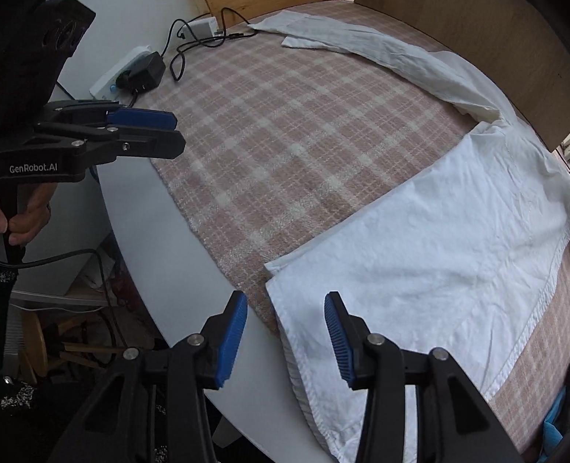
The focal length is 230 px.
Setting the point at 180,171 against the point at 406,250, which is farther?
the point at 180,171

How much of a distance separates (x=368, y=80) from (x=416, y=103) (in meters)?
0.060

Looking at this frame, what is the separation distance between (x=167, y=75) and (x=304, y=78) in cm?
21.2

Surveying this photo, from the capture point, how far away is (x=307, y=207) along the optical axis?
17.0cm

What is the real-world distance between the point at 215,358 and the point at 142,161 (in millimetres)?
225

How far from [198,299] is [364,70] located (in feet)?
0.985

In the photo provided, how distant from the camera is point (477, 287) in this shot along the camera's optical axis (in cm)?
12.7

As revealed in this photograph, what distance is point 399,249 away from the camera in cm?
13.3

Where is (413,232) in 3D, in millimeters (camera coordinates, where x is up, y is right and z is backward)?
(0, 86, -135)

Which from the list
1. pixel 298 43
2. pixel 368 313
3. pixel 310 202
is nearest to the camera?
pixel 368 313

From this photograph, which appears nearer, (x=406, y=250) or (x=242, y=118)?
(x=406, y=250)

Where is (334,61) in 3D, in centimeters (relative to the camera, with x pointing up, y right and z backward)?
(21.0, 6.0, -21.7)

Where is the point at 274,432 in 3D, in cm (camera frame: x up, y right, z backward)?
(-16.0, -0.8, -12.7)

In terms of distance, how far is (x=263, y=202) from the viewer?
0.175 m

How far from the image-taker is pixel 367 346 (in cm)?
7.0

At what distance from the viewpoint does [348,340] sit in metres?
0.077

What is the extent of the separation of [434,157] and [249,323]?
0.709 ft

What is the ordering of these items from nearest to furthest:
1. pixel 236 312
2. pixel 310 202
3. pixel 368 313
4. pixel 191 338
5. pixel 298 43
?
1. pixel 191 338
2. pixel 236 312
3. pixel 368 313
4. pixel 310 202
5. pixel 298 43

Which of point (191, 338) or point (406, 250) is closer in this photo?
point (191, 338)

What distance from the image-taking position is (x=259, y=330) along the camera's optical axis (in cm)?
15.1

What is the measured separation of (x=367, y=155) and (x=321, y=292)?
0.398ft

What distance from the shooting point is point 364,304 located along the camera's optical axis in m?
0.129

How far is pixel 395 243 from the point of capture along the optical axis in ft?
0.440
